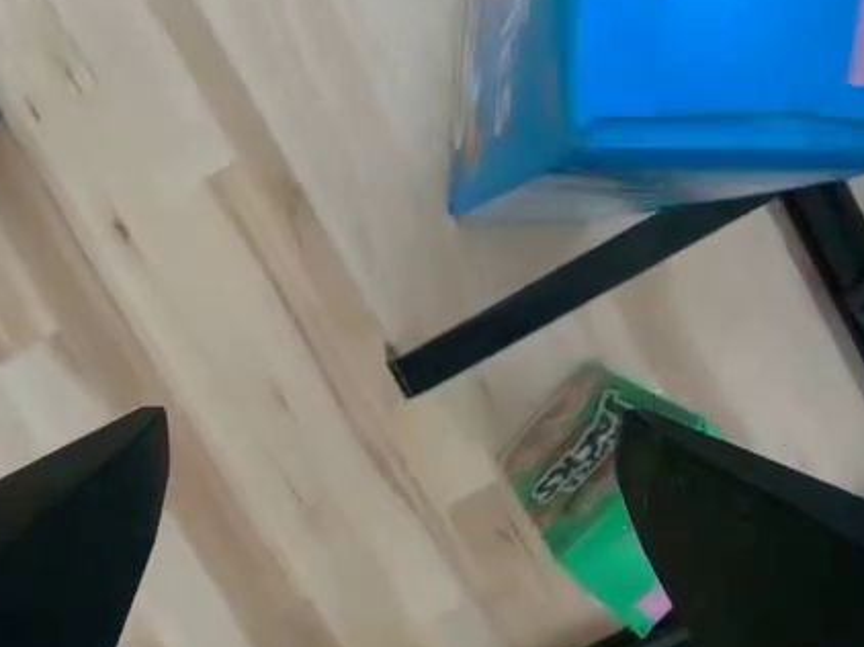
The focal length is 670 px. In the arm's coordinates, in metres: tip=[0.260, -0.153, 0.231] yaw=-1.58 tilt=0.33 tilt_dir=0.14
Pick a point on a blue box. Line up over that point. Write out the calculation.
Blue box: pixel (658, 89)
Spot straight below the gripper: (380, 348)
Gap right in the picture ≈ 0.031 m
Gap up in the picture ≈ 0.049 m
Picture right, in the arm's axes = (cos(yaw), sin(yaw)) = (cos(-1.58), sin(-1.58)) = (-0.009, -1.000)
Picture up, in the arm's axes = (-sin(yaw), cos(yaw)) = (1.000, -0.009)
Move = gap right · picture right + gap up · picture up = 0.031 · (-0.009, -1.000) + 0.049 · (1.000, -0.009) = (0.049, -0.031) m
Target = tip + move = (0.260, -0.153) + (0.049, -0.031) = (0.309, -0.184) m
Distance to move = √(0.049² + (-0.031)²) = 0.058 m
Lined up before moving (within 0.02 m)? 0.058 ≥ 0.02, so no
